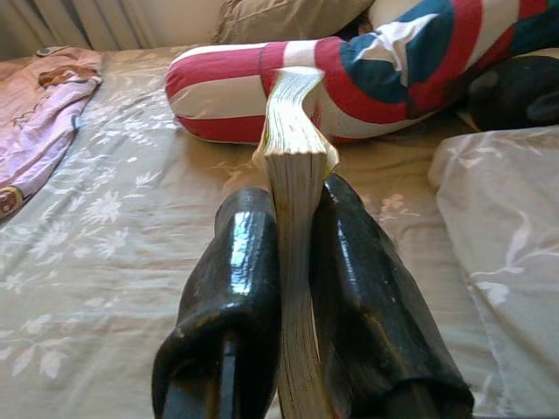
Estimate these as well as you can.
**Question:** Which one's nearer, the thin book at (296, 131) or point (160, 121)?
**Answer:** thin book at (296, 131)

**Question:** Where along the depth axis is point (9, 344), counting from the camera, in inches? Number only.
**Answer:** 18.4

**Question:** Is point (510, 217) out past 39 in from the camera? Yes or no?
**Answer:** no

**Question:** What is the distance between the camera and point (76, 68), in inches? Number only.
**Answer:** 42.5

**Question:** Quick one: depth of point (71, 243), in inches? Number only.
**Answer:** 23.6

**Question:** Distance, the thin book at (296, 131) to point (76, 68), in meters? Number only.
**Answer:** 1.247

